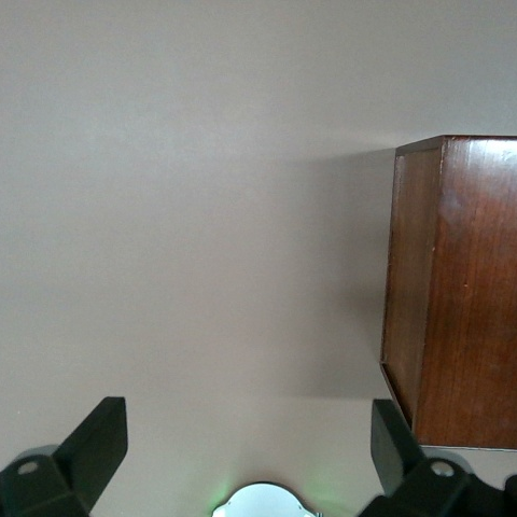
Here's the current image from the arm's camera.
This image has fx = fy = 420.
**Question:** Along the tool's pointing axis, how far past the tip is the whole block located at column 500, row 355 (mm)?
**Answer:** 280 millimetres.

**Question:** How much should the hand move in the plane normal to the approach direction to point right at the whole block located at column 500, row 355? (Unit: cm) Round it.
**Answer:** 25 centimetres to the right; 6 centimetres down.

